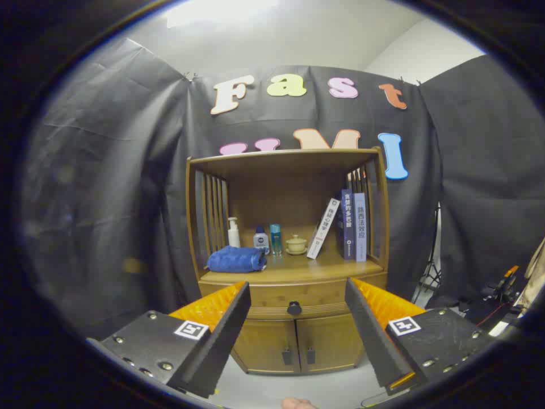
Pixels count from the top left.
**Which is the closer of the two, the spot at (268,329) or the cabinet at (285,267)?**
the spot at (268,329)

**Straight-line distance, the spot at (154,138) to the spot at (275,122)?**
roughly 649 millimetres

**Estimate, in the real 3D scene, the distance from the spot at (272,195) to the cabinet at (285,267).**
roughly 383 millimetres

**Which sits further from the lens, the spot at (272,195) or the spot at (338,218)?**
the spot at (272,195)

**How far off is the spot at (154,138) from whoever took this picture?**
roughly 746 millimetres

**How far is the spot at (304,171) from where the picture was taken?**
roughly 732 millimetres

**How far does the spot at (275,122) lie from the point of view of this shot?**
roughly 927 millimetres

